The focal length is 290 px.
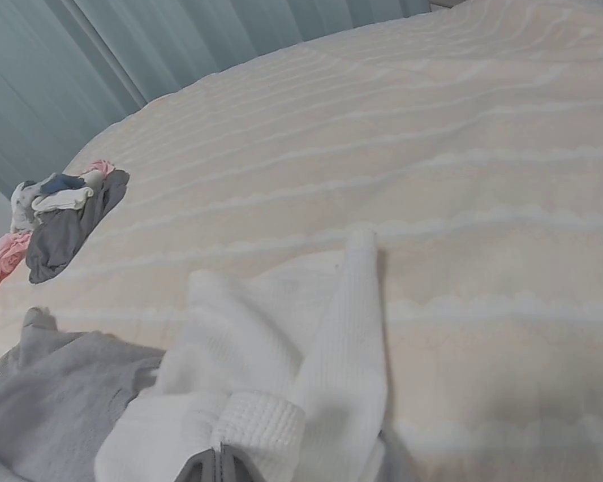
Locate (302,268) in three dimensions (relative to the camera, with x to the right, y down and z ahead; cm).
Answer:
(0.1, 2.1, 23.6)

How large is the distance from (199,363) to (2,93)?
6.981ft

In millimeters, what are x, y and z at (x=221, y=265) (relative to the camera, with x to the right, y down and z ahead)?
(-77, 22, 280)

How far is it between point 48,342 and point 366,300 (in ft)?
1.13

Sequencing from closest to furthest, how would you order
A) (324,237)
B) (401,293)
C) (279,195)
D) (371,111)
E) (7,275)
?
(401,293), (324,237), (279,195), (371,111), (7,275)

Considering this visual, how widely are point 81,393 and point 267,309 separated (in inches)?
7.96

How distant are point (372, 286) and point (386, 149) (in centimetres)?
20.5

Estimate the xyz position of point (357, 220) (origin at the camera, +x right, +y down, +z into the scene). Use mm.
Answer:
(49, -18, 269)

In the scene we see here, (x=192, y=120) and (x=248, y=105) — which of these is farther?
(x=192, y=120)

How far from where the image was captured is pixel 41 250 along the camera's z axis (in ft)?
1.29

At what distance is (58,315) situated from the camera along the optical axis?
0.31 metres

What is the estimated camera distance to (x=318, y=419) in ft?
0.43

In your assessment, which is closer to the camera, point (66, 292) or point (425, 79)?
point (66, 292)

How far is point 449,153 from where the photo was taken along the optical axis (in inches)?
11.43

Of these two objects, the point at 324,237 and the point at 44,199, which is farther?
the point at 44,199

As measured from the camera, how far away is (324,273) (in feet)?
0.75

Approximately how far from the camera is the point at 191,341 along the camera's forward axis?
186 millimetres

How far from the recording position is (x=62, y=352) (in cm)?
22.4

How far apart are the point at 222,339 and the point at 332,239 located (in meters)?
0.13

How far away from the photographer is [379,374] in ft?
0.51

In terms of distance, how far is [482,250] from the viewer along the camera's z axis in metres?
0.21

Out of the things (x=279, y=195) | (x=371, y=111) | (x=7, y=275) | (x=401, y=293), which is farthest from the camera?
(x=7, y=275)

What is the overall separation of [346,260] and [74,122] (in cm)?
186.6
